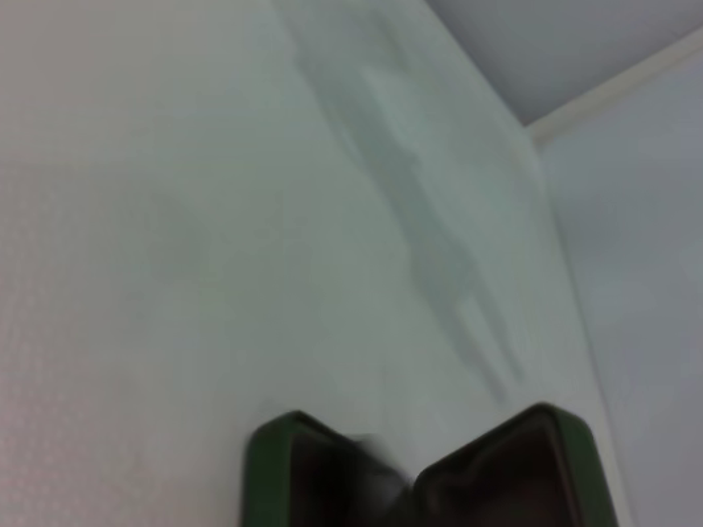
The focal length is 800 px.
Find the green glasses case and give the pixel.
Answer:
(266, 488)

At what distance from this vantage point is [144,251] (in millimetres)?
226

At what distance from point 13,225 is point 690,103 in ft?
1.670

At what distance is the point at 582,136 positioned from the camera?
621 millimetres

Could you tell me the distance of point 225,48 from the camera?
0.304 meters

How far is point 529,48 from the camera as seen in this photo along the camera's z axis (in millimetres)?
614

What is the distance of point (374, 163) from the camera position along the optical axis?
1.232ft

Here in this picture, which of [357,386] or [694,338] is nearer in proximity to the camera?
[357,386]

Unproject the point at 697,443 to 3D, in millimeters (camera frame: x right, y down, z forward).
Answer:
(196, 102, 460)

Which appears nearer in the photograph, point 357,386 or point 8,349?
point 8,349

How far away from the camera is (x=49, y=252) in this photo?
199mm

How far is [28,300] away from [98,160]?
0.173 ft

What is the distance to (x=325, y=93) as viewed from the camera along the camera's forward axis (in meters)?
0.360

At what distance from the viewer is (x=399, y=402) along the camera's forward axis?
299 millimetres

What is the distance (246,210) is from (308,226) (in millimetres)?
36

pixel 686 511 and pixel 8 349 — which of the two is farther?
pixel 686 511

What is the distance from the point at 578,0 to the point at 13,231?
498 millimetres

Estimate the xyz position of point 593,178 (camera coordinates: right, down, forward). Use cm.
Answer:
(18.0, -6.3, 59.4)
